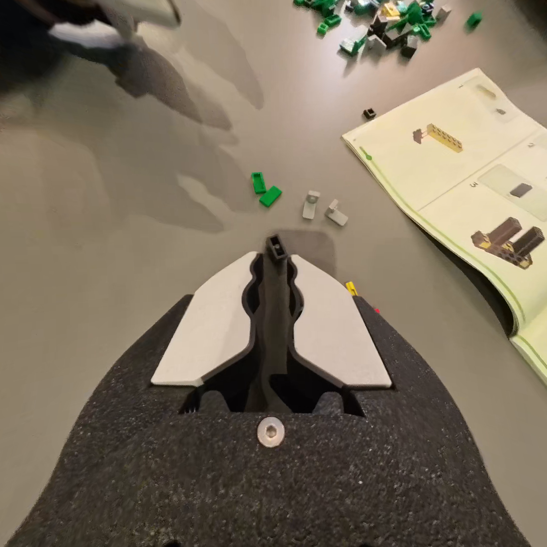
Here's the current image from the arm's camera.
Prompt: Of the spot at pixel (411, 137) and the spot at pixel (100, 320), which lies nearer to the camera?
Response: the spot at pixel (100, 320)

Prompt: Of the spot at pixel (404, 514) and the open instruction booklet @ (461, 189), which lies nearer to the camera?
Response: the spot at pixel (404, 514)

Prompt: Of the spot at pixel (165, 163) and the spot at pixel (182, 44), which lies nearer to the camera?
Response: the spot at pixel (165, 163)

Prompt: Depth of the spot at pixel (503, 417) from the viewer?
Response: approx. 14.4 cm

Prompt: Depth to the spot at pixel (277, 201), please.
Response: approx. 16.4 cm

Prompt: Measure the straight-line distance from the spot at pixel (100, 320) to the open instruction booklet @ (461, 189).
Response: approx. 26.9 cm

